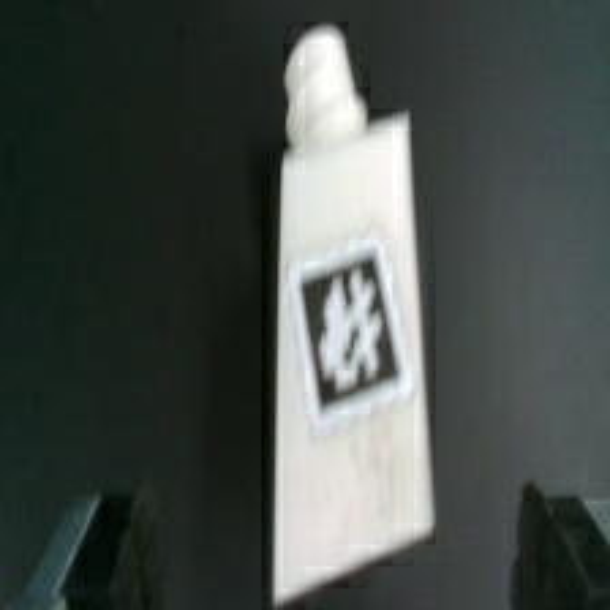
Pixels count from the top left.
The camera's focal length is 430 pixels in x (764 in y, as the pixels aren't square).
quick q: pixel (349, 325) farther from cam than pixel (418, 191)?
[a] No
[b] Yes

a

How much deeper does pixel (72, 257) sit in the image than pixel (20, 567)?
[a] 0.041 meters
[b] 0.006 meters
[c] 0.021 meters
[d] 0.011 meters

c

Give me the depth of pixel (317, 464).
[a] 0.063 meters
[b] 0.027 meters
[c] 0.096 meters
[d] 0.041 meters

c

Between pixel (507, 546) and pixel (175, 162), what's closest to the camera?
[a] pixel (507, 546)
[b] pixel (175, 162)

a

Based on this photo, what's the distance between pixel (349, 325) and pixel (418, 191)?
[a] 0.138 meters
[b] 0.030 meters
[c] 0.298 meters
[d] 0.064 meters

d

